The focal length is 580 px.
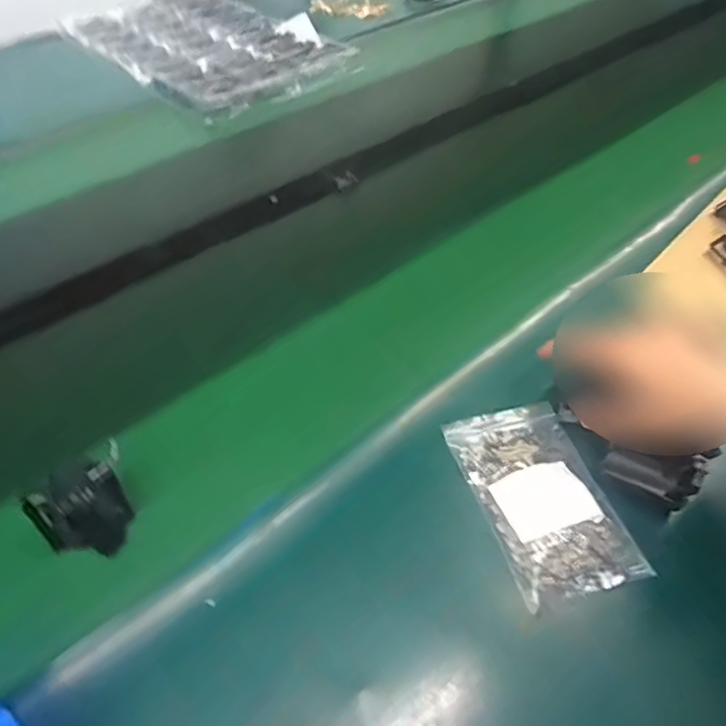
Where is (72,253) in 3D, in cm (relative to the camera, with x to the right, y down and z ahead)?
(-50.4, -19.0, 100.6)

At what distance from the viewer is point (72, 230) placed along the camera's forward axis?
100.0cm

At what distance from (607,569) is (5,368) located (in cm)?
58.6

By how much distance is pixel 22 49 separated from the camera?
3.237 ft

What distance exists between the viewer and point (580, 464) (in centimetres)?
46.3

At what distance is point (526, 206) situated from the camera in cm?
103.4

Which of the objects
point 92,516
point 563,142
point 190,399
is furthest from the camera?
point 563,142

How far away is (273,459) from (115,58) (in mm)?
747

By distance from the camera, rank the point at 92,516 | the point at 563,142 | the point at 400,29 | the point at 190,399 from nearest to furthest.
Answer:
the point at 92,516, the point at 190,399, the point at 563,142, the point at 400,29

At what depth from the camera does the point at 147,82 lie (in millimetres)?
864

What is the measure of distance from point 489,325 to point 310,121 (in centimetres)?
51.5

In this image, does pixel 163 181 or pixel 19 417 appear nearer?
pixel 19 417

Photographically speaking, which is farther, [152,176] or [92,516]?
[152,176]

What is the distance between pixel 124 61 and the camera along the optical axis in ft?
2.993

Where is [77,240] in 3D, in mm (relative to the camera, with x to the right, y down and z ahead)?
(-497, -213, 1008)

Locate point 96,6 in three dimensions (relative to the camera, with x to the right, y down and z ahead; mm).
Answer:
(-578, -774, 1256)

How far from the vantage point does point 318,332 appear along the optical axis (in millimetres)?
596

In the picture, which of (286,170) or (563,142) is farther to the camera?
(286,170)

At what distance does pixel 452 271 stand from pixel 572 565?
30.37 inches

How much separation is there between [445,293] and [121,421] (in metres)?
0.745

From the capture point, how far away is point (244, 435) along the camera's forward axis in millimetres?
562

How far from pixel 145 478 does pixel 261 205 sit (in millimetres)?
353

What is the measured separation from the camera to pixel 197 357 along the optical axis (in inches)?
21.87
